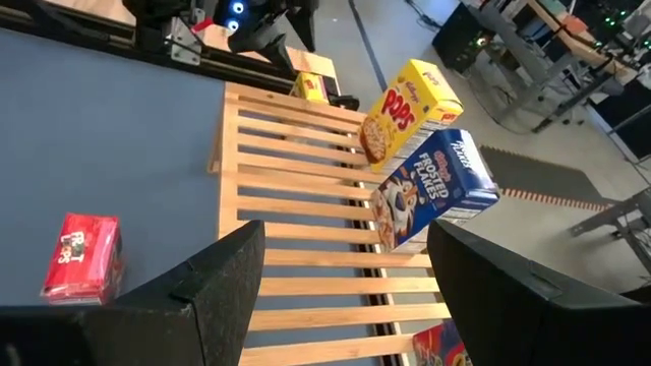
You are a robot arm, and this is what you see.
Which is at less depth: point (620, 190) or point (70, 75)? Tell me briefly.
The nearer one is point (70, 75).
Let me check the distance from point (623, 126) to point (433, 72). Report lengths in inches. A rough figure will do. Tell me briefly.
I'd say 193 inches.
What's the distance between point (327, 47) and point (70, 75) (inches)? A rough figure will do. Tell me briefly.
Approximately 88 inches.
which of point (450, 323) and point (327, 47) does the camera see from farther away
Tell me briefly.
It would be point (327, 47).
